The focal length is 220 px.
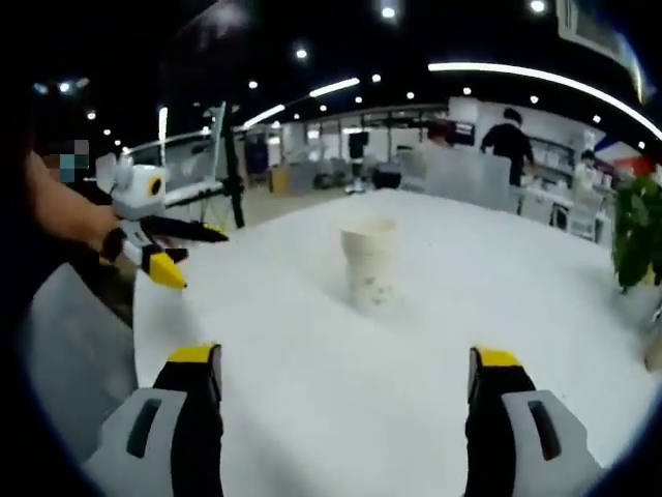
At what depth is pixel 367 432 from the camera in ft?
0.459

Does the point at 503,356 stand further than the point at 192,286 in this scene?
No

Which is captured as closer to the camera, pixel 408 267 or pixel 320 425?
pixel 320 425

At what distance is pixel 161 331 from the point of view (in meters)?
0.231

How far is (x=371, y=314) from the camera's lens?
0.288 m

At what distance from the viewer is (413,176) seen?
2179 mm

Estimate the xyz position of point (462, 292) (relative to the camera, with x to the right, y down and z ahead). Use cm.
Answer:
(19.8, 6.7, 31.6)

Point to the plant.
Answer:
(636, 233)

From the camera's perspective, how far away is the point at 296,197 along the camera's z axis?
5.068 meters

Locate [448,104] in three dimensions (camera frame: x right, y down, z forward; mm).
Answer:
(2547, -3529, 3903)

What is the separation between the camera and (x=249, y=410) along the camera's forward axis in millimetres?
155

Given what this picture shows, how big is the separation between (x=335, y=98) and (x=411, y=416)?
640.4 cm

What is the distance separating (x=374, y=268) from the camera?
26.3 centimetres

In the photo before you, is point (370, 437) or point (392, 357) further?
point (392, 357)

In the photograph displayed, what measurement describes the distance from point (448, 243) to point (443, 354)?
34.5cm

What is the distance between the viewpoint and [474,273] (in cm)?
36.3

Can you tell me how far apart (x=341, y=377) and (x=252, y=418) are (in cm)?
10.1

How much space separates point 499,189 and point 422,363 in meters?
0.960
